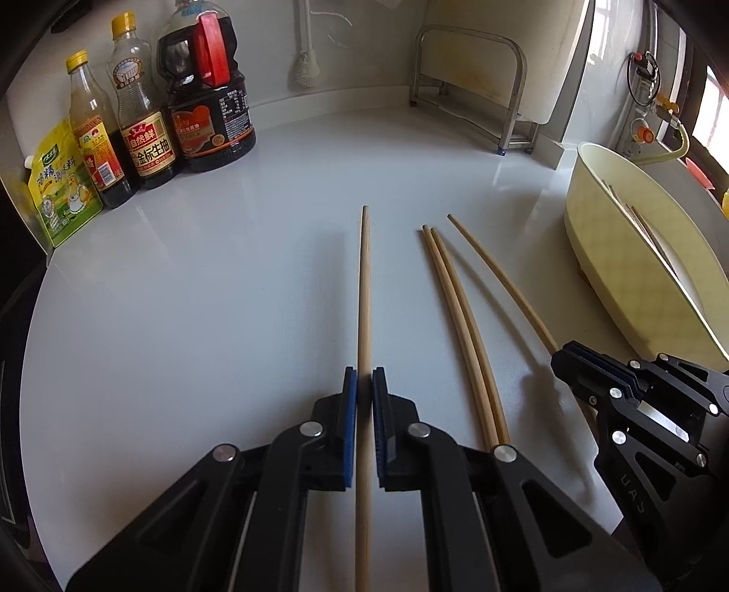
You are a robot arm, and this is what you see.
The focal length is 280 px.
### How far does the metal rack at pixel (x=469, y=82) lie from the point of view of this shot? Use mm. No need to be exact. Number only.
284

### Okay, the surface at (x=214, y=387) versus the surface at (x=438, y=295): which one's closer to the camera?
surface at (x=214, y=387)

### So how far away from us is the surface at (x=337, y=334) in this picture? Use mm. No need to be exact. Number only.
160

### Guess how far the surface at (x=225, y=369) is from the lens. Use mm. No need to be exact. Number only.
145

